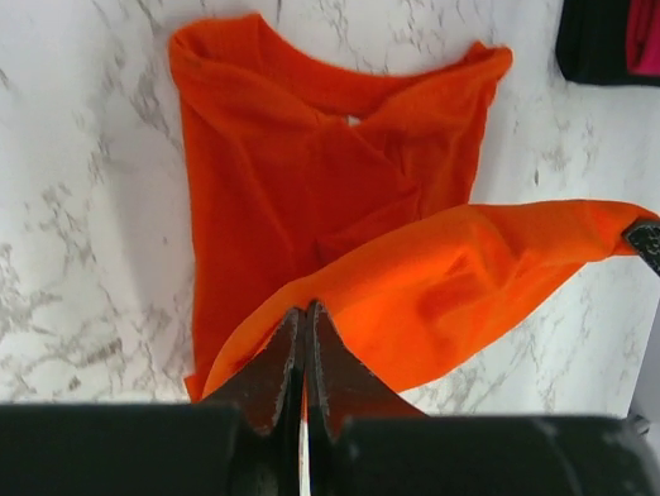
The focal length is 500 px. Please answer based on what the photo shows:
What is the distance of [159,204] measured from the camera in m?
0.259

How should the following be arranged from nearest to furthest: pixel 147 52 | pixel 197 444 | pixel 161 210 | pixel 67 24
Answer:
1. pixel 197 444
2. pixel 67 24
3. pixel 147 52
4. pixel 161 210

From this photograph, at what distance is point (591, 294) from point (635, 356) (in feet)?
0.586

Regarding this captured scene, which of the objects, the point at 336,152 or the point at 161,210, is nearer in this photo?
the point at 161,210

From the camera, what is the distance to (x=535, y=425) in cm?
3.4

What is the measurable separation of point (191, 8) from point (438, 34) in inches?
6.37

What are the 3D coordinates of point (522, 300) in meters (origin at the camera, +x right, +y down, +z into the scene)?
(0.093, 0.026, 0.244)

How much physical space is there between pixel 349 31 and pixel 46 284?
0.705 feet

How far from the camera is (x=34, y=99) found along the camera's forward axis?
8.47 inches

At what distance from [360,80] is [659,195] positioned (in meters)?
0.420

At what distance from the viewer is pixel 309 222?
0.294 meters

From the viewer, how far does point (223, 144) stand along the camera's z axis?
0.844 feet

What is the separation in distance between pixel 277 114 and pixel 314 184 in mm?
47

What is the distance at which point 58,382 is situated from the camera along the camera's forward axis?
25.8cm

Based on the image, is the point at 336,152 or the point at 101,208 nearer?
the point at 101,208

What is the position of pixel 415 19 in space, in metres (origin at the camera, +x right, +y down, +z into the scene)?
(0.053, -0.141, 0.309)

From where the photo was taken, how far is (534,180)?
420mm

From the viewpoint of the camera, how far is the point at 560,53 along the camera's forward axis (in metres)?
0.381

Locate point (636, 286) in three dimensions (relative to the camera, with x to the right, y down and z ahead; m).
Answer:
(0.353, 0.045, 0.580)

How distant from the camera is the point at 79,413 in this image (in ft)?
0.108

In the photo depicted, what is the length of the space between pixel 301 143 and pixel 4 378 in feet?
0.649

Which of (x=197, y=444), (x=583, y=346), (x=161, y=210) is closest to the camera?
(x=197, y=444)

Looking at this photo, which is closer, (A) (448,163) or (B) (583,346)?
(A) (448,163)
